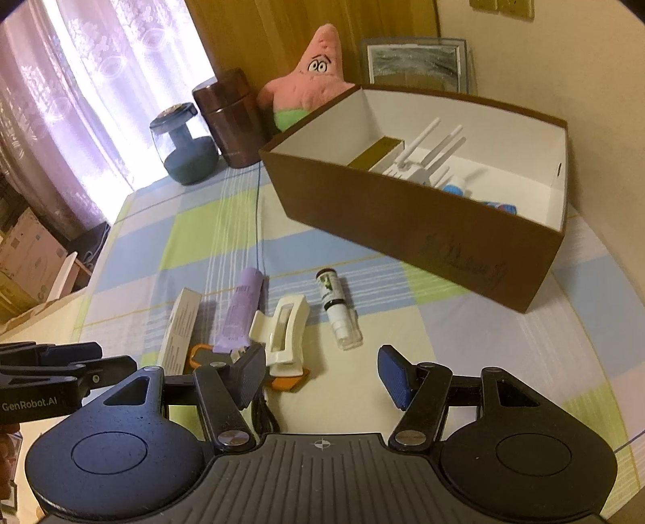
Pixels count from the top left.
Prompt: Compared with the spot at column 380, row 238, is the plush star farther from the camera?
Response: Yep

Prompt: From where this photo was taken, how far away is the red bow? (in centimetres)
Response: No red bow in view, so I can't say.

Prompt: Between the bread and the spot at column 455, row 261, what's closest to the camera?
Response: I don't see any bread in this image.

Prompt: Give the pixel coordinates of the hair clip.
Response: column 282, row 329

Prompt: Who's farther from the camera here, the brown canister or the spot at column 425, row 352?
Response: The brown canister, it's more distant.

